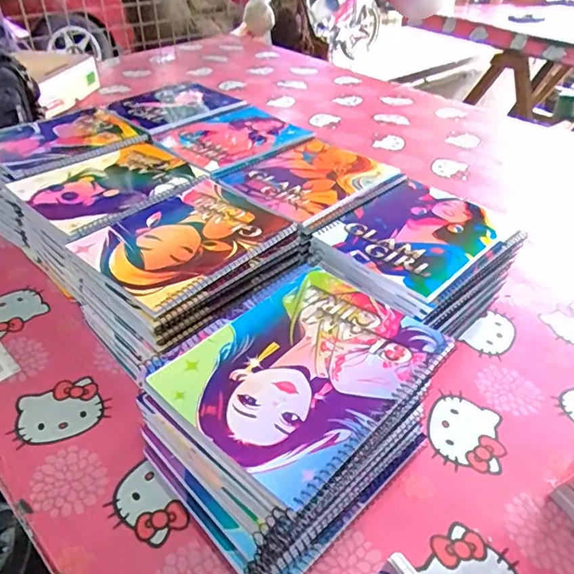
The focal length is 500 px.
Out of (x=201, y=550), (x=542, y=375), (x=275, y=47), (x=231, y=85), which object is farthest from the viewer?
(x=275, y=47)

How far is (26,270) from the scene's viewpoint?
662 mm

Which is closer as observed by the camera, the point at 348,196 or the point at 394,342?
the point at 394,342

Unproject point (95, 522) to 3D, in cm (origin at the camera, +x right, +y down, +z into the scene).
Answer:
(-16.0, 19.7, 41.7)

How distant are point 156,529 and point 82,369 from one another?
20.5cm

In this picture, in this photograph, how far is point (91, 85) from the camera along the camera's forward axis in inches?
47.18

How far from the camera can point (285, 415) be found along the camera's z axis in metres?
0.349

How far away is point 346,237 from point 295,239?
0.057 meters

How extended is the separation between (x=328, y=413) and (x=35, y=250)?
500 mm

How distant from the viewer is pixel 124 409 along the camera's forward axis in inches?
19.78

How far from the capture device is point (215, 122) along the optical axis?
0.795m

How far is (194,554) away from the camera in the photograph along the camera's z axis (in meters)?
0.398

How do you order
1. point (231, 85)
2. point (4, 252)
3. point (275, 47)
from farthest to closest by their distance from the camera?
point (275, 47), point (231, 85), point (4, 252)

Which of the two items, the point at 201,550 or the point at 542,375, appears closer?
the point at 201,550

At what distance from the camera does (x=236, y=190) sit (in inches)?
24.21

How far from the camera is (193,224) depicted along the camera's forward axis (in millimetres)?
564

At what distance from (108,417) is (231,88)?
101.8cm

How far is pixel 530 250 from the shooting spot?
28.99 inches

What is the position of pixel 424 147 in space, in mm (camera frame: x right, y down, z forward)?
(284, -286, 1028)

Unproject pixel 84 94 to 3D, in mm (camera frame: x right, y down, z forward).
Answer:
(-487, -464, 1204)

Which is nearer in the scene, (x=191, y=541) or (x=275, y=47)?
(x=191, y=541)

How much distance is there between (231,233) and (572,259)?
0.515m

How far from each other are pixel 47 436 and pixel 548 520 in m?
0.460
